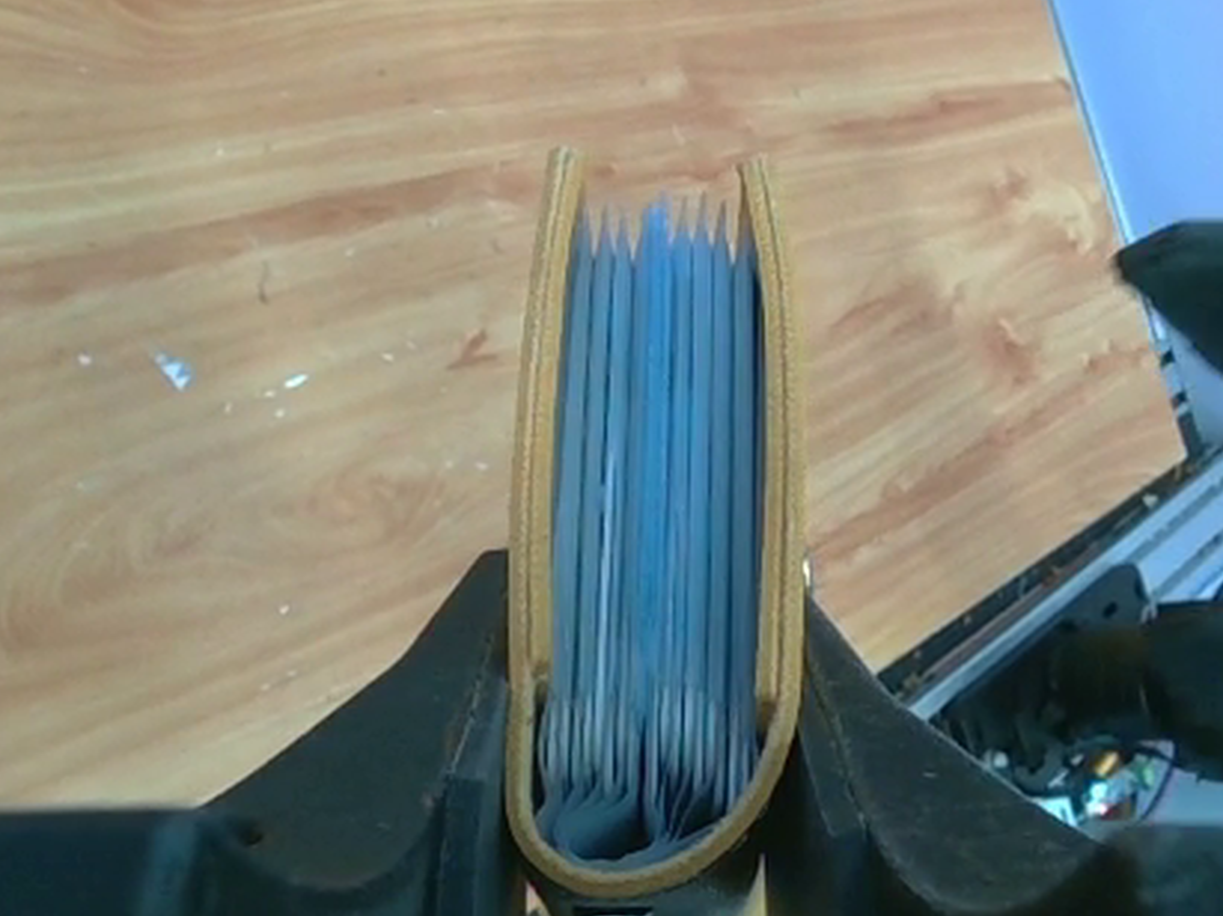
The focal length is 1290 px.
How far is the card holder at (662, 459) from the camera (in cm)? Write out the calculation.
Real size ≈ 2.5 cm
Edges: (513, 561), (802, 568)
Apparent size = √((802 - 513)² + (568 - 561)²) = 289 px
Distance = focal length × real size / apparent size = 1290 × 2.5 / 289 = 11.2 cm
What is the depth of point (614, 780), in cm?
10.8
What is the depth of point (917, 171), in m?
0.707
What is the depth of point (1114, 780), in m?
0.731
